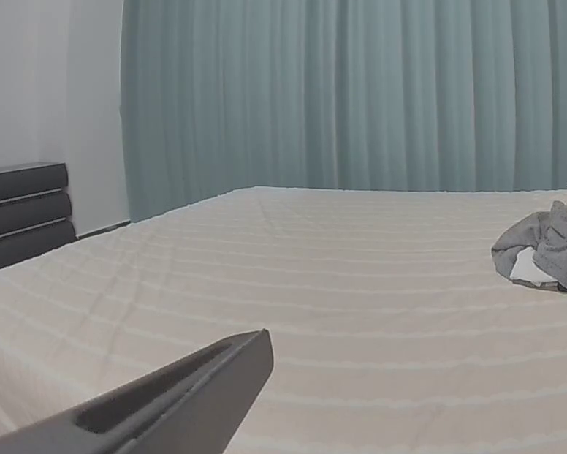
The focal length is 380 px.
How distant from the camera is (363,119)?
6.407 ft

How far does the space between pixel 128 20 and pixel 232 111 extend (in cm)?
115.2

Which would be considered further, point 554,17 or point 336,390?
point 554,17

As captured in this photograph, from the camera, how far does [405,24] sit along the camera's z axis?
1.708 meters

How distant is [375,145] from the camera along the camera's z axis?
1.959m

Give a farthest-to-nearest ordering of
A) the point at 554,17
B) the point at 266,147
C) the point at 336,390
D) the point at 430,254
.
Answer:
the point at 266,147 > the point at 554,17 > the point at 430,254 > the point at 336,390

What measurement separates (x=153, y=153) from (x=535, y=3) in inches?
100.60

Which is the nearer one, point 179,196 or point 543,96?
point 543,96

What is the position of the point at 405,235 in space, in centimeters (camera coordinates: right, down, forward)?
(33.7, 2.8, 104.4)

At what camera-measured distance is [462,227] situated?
103.3cm

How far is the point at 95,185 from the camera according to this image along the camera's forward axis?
273.2 cm

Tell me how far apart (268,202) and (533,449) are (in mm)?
1384

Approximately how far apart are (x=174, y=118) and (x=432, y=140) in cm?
167.4

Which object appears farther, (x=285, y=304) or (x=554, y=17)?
(x=554, y=17)

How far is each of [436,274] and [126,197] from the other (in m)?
2.646

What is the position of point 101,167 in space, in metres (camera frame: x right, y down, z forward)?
(-1.299, -0.362, 2.735)

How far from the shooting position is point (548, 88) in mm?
1454

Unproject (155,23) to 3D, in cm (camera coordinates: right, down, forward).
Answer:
(-96.2, -130.5, 246.9)

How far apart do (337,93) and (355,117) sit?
0.166m

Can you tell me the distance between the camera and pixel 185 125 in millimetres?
2516

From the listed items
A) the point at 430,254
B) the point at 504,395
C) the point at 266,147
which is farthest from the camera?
the point at 266,147

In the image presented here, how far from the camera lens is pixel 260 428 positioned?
0.438 metres

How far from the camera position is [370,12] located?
178.0 cm
